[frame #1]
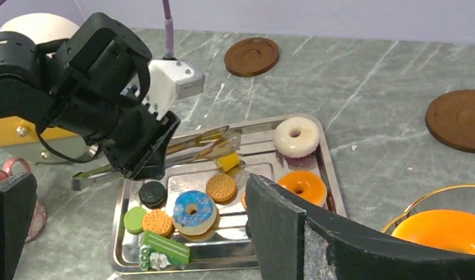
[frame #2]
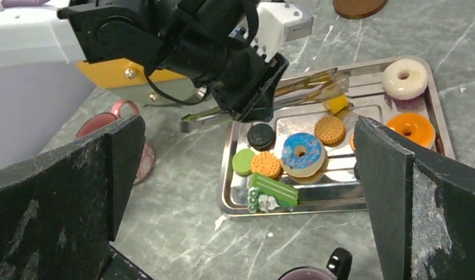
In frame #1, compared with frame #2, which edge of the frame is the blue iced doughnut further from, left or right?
right
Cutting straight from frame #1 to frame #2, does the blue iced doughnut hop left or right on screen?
right
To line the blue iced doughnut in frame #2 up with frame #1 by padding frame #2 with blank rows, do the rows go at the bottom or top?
top
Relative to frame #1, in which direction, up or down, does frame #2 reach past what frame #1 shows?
down
